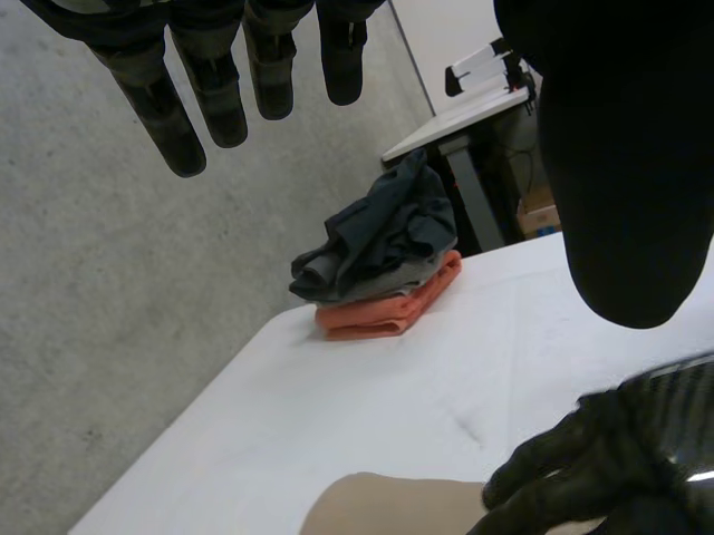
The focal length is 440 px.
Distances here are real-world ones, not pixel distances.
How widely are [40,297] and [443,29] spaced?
229.6 cm

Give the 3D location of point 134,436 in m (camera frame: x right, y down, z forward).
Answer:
(-0.333, 0.246, 0.647)

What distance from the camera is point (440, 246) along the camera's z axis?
0.58 metres

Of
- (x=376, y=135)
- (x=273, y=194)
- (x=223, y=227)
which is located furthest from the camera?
(x=376, y=135)

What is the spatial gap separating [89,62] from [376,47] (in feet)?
5.28

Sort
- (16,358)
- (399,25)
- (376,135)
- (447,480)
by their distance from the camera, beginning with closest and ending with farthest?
1. (447,480)
2. (16,358)
3. (376,135)
4. (399,25)

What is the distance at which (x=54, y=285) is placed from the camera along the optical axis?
605mm

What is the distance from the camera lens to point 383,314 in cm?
61.1

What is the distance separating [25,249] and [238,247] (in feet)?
1.32

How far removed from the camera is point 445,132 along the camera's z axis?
1.71 meters

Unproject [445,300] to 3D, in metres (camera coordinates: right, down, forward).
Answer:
(0.130, 0.043, 0.650)

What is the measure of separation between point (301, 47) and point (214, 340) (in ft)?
3.47

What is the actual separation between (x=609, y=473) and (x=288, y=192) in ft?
3.49

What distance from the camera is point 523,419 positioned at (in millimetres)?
377

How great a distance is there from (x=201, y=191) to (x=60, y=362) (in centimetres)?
42.4

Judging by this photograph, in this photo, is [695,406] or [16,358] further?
[16,358]

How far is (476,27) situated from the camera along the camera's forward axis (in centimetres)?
220.3

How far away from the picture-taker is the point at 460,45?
226.4cm

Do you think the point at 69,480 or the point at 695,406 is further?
the point at 69,480

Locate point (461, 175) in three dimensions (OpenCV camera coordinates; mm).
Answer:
(409, -381, 1737)

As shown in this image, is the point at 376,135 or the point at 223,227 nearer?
the point at 223,227

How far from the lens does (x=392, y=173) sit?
62.2 centimetres

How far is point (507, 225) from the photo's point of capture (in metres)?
1.79
